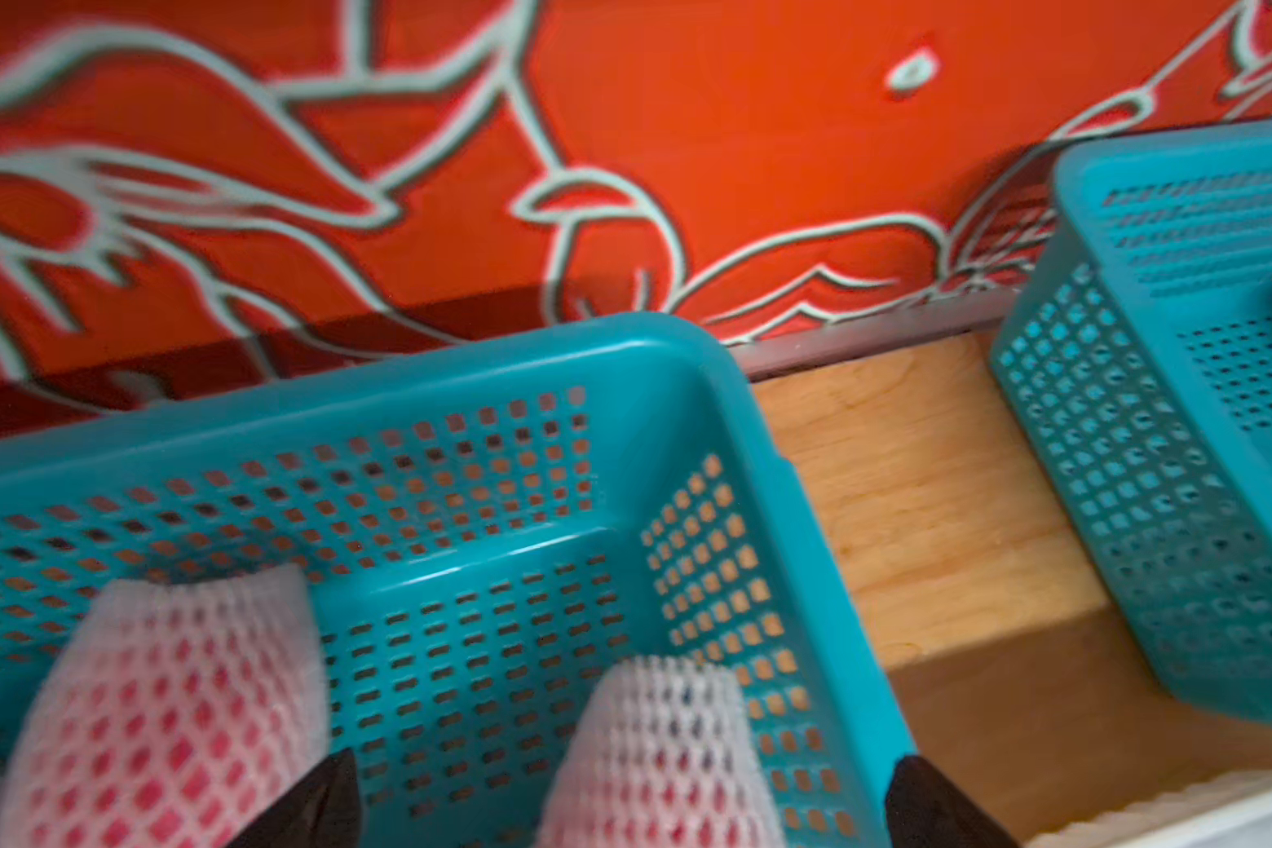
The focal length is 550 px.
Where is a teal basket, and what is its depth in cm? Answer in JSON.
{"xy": [1224, 474], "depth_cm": 19.6}
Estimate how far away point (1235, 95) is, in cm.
28.8
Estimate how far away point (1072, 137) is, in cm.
27.7
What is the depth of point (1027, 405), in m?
0.300
